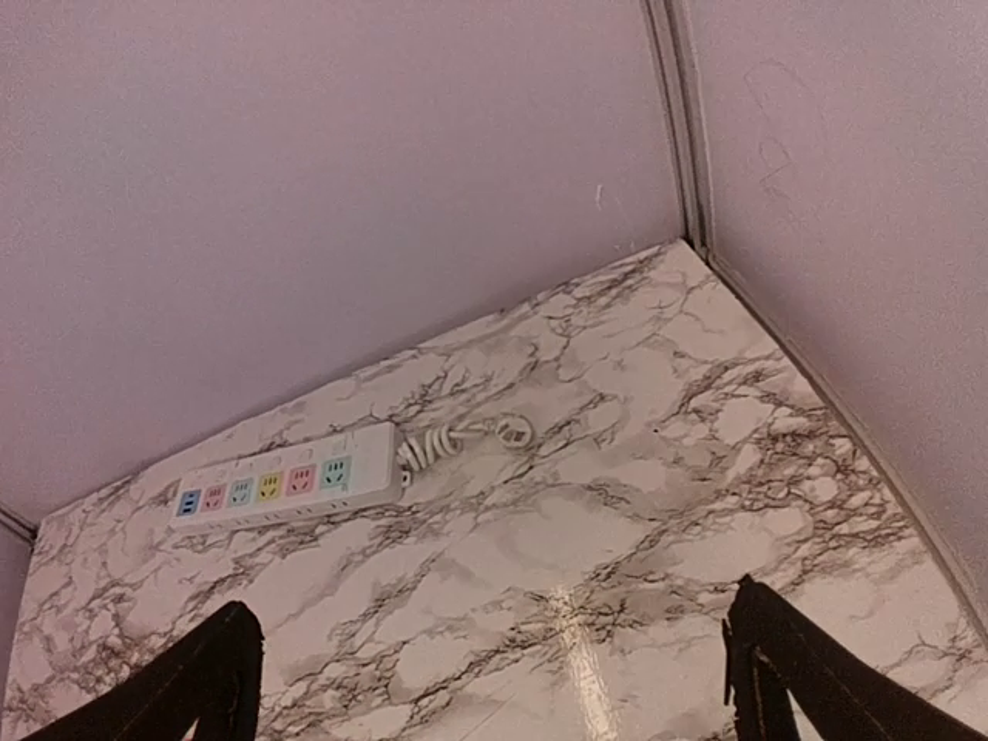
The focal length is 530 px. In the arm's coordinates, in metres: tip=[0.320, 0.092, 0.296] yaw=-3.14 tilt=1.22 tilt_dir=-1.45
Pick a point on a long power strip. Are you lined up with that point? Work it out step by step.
Long power strip: at (341, 471)
Where the gripper would land if lowered straight down: (620, 722)
Offset right in the picture ≈ -0.234 m
Offset up in the picture ≈ 0.240 m
Picture right, in the arm's axes = (cos(yaw), sin(yaw)) = (cos(-3.14), sin(-3.14)) = (-1.000, -0.002)
Picture up, in the arm's axes = (-sin(yaw), cos(yaw)) = (0.002, -1.000)
Move = offset right × picture right + offset up × picture up = -0.234 × (-1.000, -0.002) + 0.240 × (0.002, -1.000) = (0.234, -0.240) m
Goal = tip + move = (0.320, 0.092) + (0.234, -0.240) = (0.554, -0.148) m
Distance to move = √(0.234² + (-0.240)²) = 0.335 m
Lined up (within 0.02 m)? 0.335 ≥ 0.02, so no
